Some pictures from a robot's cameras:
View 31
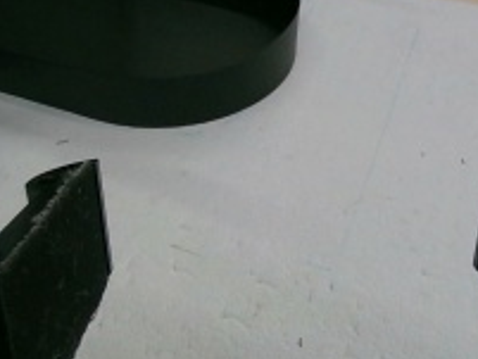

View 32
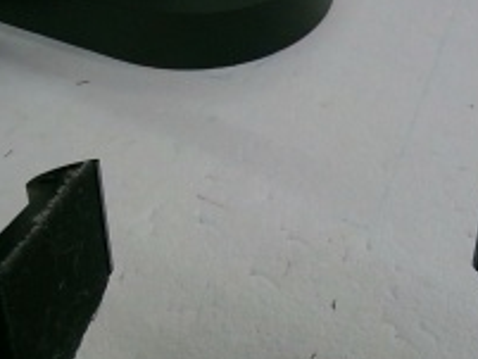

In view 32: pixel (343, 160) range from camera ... 21 centimeters
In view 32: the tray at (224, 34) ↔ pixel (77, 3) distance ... 7 centimeters
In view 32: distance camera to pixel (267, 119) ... 23 centimeters
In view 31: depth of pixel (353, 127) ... 27 centimeters
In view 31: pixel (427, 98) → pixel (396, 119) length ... 3 centimeters
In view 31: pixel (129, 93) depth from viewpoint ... 25 centimeters
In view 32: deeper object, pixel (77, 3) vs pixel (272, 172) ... Pixel (77, 3)
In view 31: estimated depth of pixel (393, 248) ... 21 centimeters
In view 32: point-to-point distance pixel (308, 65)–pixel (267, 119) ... 4 centimeters
